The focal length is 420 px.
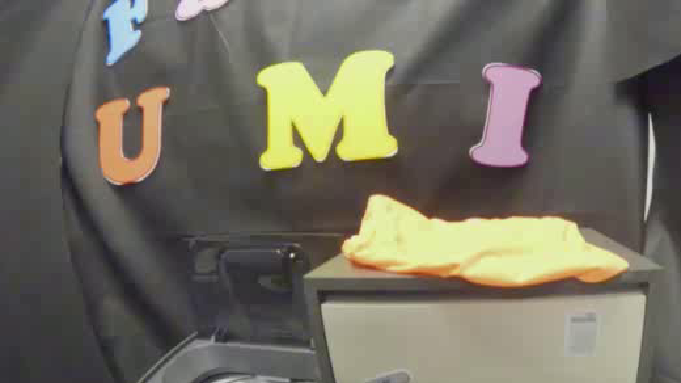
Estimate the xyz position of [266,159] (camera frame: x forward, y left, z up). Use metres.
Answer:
(1.114, 0.203, 0.099)

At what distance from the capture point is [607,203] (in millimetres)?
855

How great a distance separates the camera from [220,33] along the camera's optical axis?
1143mm

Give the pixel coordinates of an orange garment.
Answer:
(477, 249)

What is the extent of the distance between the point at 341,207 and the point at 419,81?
401 millimetres

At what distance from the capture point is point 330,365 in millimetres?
413

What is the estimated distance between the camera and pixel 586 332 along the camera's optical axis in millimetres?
337

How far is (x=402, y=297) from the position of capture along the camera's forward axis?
394mm

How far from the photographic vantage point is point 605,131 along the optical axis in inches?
33.49

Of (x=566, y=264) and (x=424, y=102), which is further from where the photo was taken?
(x=424, y=102)

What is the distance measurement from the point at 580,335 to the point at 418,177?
71.0 cm

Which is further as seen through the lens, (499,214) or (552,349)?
(499,214)

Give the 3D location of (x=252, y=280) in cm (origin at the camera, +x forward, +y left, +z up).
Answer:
(79.9, 18.2, -18.4)

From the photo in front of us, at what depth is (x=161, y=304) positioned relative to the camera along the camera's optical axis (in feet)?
4.057

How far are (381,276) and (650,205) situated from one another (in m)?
0.795

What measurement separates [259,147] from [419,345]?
84.9cm

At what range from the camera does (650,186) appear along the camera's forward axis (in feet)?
2.640

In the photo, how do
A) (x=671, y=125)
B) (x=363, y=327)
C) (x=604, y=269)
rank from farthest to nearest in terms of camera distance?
(x=671, y=125)
(x=363, y=327)
(x=604, y=269)
